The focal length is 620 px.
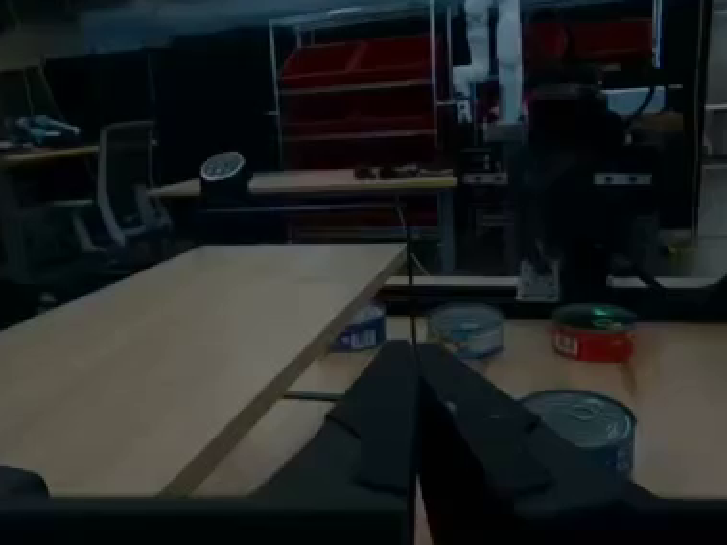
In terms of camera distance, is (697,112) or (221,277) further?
(697,112)

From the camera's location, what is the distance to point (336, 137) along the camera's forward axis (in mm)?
3686

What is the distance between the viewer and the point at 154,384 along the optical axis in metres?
0.29

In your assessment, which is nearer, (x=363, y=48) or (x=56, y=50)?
(x=363, y=48)

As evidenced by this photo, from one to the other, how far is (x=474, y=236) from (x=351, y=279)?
2697 millimetres

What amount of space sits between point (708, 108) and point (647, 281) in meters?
3.66

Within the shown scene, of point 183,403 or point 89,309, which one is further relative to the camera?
point 89,309

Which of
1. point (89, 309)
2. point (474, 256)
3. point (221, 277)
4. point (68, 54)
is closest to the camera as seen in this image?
point (89, 309)

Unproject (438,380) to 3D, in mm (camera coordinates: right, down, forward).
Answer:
(11, 15, 88)

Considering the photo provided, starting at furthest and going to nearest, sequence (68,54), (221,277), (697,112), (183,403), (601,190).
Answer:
(68,54) → (697,112) → (601,190) → (221,277) → (183,403)

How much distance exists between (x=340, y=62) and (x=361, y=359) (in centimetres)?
327.6

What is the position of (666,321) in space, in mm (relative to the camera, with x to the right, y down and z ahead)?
(340, 55, 694)

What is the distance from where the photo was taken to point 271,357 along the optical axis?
0.31 metres

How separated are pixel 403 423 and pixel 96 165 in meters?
3.46

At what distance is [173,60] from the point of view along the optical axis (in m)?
4.06

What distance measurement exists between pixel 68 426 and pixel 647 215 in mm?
497

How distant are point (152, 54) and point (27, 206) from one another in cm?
159.0

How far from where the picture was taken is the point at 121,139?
321.2 centimetres

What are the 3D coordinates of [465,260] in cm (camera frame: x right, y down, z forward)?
(50.1, -6.2, 306.8)

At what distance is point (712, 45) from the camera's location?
3713mm

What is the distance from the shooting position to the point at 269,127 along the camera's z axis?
156.74 inches

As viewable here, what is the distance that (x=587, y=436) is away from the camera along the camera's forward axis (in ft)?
1.38

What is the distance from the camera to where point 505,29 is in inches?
92.12
